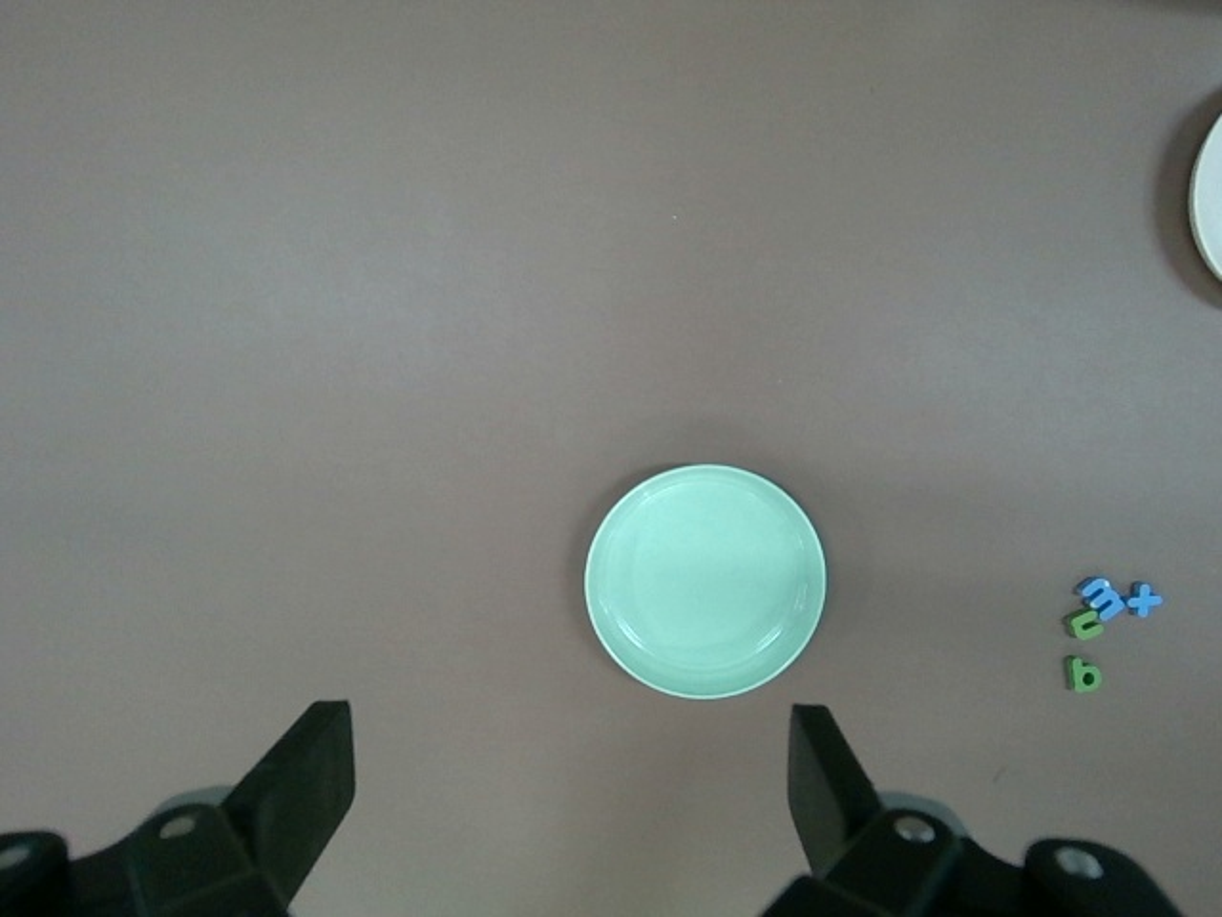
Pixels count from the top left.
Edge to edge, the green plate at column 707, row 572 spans 19.9 cm.
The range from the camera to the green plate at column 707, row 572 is 63.6 cm.
